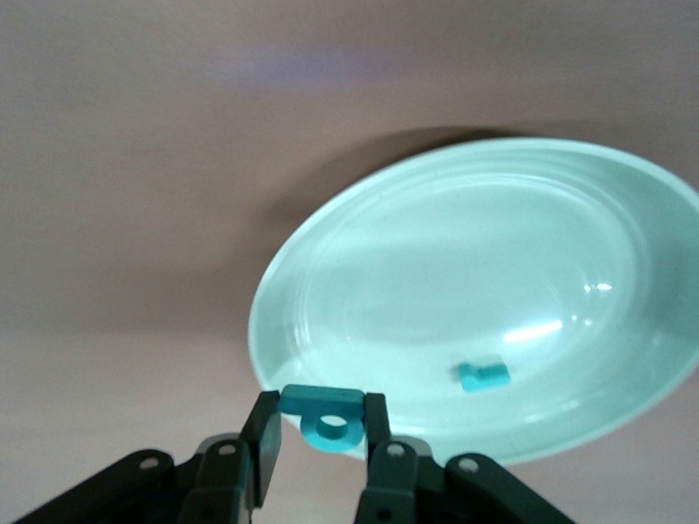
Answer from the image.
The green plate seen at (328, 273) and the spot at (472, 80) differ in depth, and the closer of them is the spot at (472, 80).
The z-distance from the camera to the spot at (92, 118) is 15.0 cm.
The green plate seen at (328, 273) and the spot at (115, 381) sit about 15.1 cm from each other.
